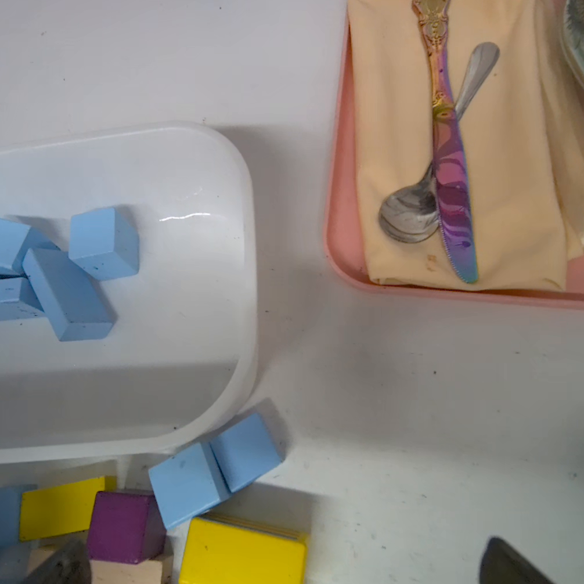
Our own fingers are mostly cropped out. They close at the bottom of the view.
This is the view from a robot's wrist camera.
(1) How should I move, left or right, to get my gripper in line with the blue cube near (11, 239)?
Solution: Left.
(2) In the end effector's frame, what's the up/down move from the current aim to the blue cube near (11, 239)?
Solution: Up: 2.9 centimeters.
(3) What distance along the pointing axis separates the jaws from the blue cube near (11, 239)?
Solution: About 18.3 centimeters.
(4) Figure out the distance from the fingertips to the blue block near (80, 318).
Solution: About 19.2 centimeters.
